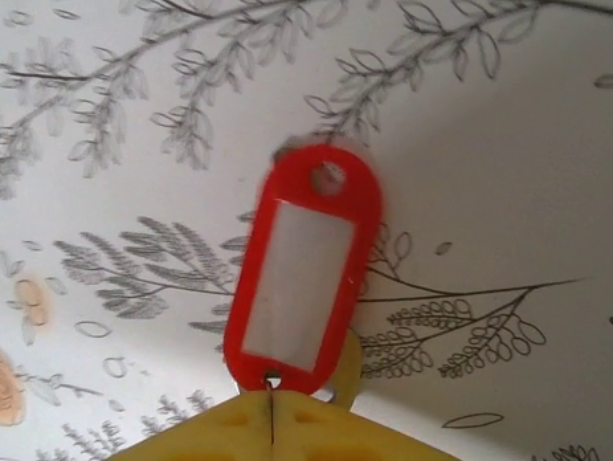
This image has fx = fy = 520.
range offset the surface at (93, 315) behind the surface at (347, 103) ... 3.7 cm
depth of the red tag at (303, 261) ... 9.6 cm
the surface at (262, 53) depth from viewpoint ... 9.3 cm
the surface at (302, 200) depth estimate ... 9.4 cm
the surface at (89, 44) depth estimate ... 10.6 cm
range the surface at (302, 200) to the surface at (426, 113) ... 2.6 cm
